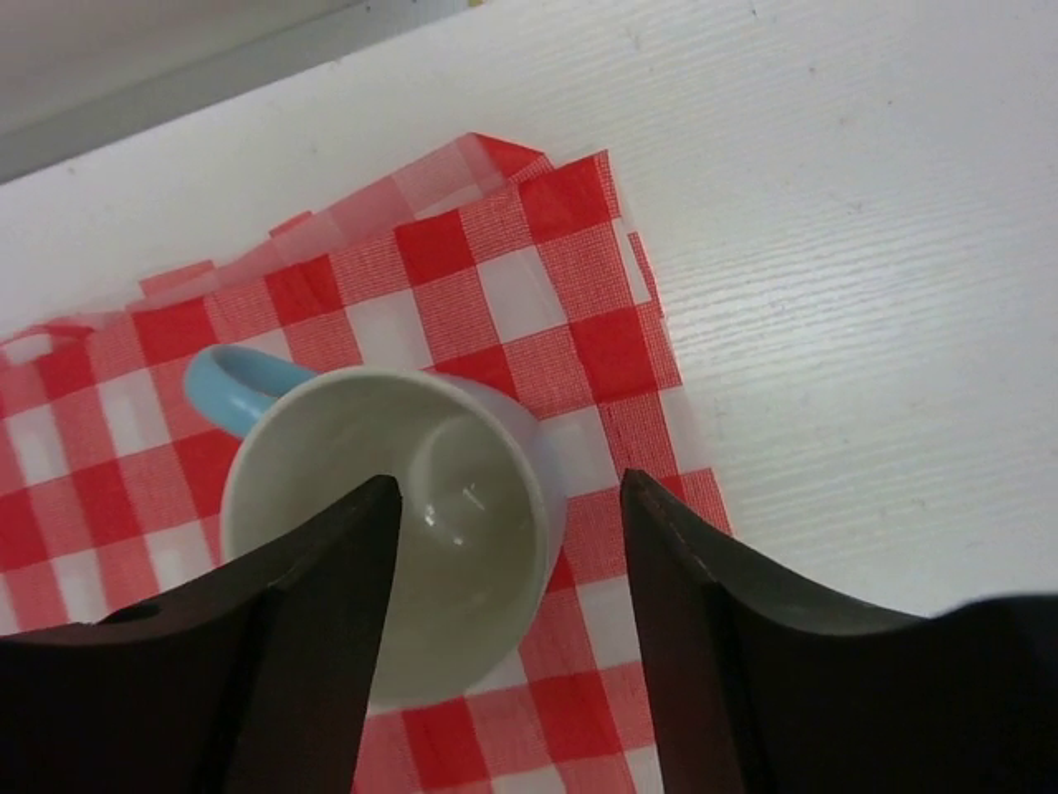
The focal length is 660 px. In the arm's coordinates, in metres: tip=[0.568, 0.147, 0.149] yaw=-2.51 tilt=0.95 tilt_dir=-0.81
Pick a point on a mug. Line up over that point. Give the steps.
Mug: pixel (447, 482)
Where the gripper would land: (568, 468)
Gap right in the image ≈ -0.047 m
Gap up in the image ≈ -0.005 m
Image right, in the arm's axes = (cos(yaw), sin(yaw)) = (cos(-2.51), sin(-2.51)) = (-0.807, -0.590)
Image up, in the arm's axes = (-sin(yaw), cos(yaw)) = (0.590, -0.807)
Move = gap right × image right + gap up × image up = -0.047 × (-0.807, -0.590) + (-0.005) × (0.590, -0.807) = (0.035, 0.032) m
Target = tip + move = (0.568, 0.147) + (0.035, 0.032) = (0.603, 0.179) m
Distance to move = √(0.035² + 0.032²) = 0.047 m
Lined up to begin with (within 0.02 m)? 0.047 ≥ 0.02, so no
